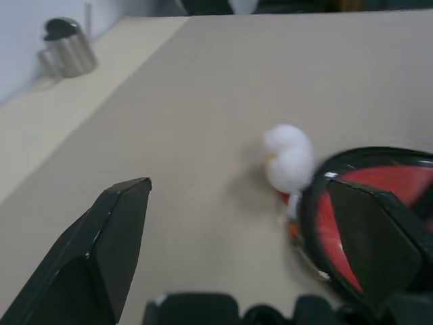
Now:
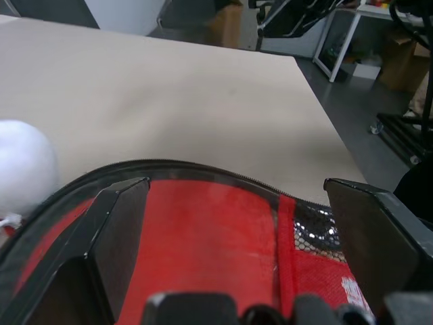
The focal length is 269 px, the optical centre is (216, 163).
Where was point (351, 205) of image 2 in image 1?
on the gripper
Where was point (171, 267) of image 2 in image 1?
hidden
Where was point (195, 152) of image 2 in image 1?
[394, 139]
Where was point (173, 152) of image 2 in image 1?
[373, 139]
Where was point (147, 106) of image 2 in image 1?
[331, 95]
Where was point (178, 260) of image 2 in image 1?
hidden
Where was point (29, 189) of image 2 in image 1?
[299, 175]
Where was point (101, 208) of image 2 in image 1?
on the gripper
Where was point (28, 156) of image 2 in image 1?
[299, 153]
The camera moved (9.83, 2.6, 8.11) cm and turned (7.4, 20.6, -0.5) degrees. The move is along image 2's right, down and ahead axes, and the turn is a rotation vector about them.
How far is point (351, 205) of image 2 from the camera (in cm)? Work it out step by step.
Same point in image 1: it moves with the camera, so can't triangulate
Estimated depth ~ 8.3 cm
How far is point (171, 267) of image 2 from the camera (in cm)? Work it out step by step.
Same point in image 1: hidden, so can't triangulate
Estimated depth ~ 15.4 cm
